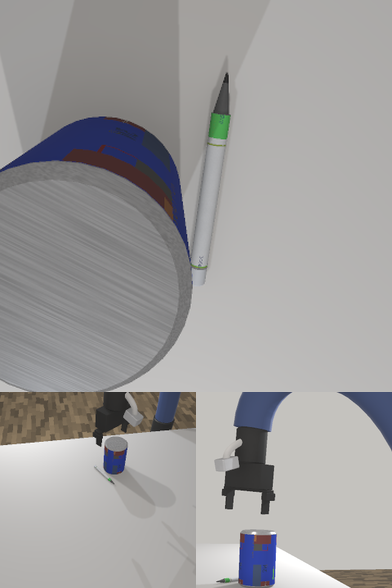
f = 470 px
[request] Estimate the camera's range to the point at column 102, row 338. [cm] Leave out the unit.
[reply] 13.4
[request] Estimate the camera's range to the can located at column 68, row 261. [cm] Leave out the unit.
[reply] 12.6
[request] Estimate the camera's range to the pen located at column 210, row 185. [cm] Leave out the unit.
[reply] 22.8
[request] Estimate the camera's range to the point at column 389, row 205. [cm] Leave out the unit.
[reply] 24.7
